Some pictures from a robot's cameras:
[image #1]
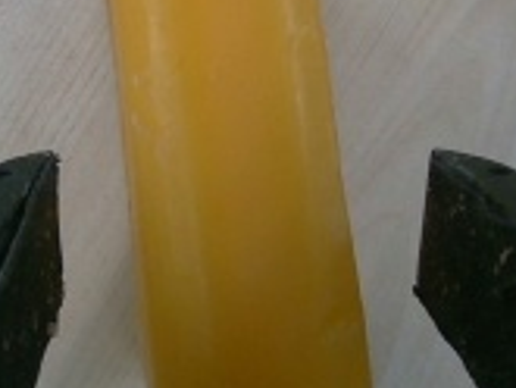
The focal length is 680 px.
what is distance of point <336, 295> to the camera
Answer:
About 0.105 meters
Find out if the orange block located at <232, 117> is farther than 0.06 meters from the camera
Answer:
Yes
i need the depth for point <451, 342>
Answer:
About 0.097 meters
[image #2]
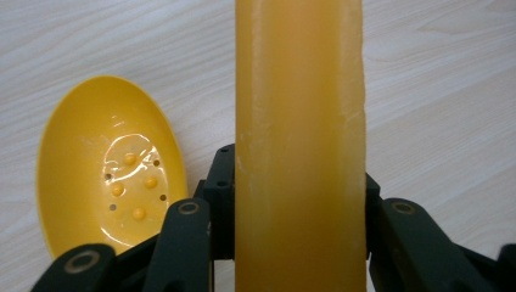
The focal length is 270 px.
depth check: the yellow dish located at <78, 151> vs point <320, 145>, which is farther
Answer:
The yellow dish located at <78, 151>
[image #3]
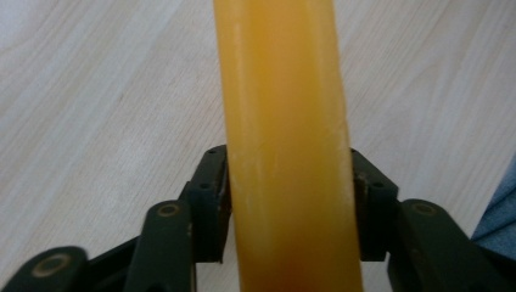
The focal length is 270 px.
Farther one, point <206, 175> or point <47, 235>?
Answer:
Point <47, 235>
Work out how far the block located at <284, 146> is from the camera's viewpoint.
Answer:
About 0.062 meters
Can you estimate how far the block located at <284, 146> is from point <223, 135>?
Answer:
About 0.073 meters
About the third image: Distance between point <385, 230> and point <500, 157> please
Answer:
About 0.118 meters
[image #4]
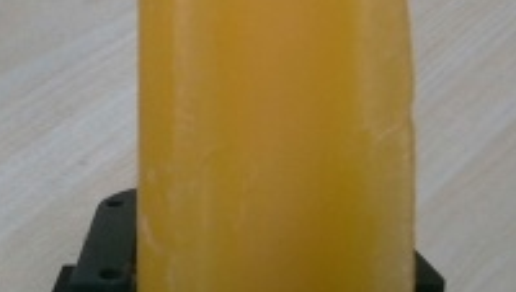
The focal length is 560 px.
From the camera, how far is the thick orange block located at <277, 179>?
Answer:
About 0.065 meters
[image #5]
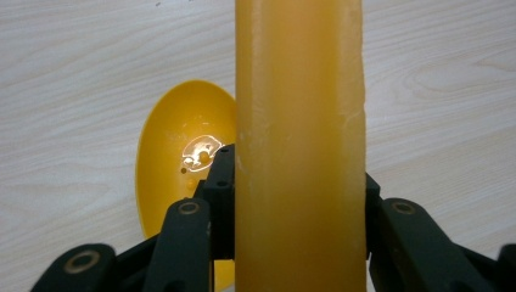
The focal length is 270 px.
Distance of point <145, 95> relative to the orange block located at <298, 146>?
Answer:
About 0.195 meters
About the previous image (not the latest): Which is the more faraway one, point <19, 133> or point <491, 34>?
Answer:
Point <491, 34>
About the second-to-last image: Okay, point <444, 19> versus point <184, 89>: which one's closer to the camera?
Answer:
Point <184, 89>
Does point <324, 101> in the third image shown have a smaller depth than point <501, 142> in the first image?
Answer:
Yes
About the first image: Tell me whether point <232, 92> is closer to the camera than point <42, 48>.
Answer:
Yes
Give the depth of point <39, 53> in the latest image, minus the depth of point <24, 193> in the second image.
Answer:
0.035 meters
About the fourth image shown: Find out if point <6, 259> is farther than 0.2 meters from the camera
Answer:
No
